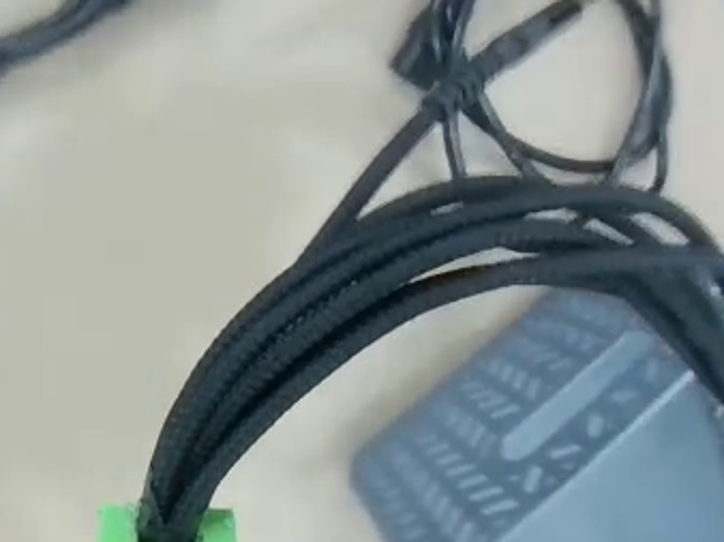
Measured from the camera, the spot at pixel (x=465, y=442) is 338 mm away.
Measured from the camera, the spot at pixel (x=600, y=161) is 399 mm away.
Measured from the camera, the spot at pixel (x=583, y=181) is 394 mm away.
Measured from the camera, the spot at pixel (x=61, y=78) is 303 mm away.
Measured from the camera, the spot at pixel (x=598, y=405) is 304 mm away.
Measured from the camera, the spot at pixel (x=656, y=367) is 301 mm away.
